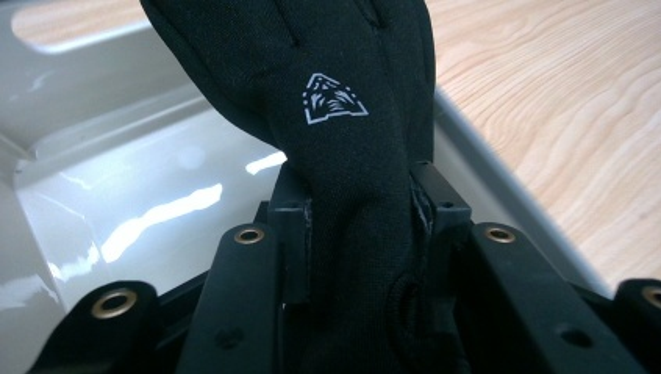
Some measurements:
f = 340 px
Prompt: How far back from the lens is the small white emblem @ [335, 99]? Tell me briefly.
Response: Looks like 92 mm.

Prompt: At what distance from the camera does the glove @ [360, 204] appear? Tell me briefly.
Response: Approximately 86 mm.

Prompt: Is point [610, 229] or is point [299, 88] the farther one from the camera? Answer in a sentence.
Response: That's point [610, 229].

Prompt: How far is the small white emblem @ [335, 99] away from the glove @ [360, 204]? Answer in a sentence.
Response: The distance is about 29 mm.

Prompt: How far into the scene is point [621, 53], counting from the camera? Tell me briefly.
Response: 334 mm from the camera.

